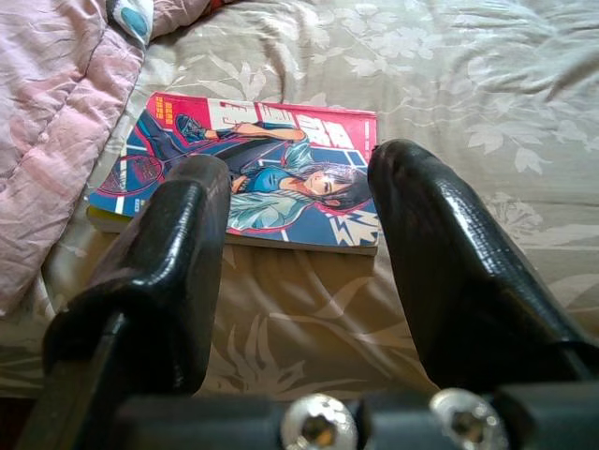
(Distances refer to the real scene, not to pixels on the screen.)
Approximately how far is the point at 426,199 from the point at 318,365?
23.0cm

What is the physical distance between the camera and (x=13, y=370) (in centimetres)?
33.2

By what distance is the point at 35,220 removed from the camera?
27.0cm

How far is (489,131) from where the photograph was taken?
1.129 ft

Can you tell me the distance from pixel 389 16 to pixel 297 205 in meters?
0.334

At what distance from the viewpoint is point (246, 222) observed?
27.0cm

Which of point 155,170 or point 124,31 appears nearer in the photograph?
point 155,170

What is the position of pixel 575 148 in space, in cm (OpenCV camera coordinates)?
(25.1, -6.6, 32.9)

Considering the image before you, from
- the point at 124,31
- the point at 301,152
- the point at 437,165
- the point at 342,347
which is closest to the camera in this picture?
the point at 437,165

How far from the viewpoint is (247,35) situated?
436 millimetres

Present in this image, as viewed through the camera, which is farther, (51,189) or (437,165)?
(51,189)

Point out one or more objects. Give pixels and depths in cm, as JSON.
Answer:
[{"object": "book", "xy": [258, 173], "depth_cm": 29.8}]

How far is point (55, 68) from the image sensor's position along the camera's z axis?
0.338 m

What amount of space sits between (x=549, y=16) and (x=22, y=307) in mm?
651

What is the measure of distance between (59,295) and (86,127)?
0.468 feet

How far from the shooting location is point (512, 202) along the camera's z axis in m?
0.297

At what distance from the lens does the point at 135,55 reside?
0.385 meters

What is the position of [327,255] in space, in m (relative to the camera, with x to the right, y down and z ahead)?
(0.022, 0.024, 0.269)
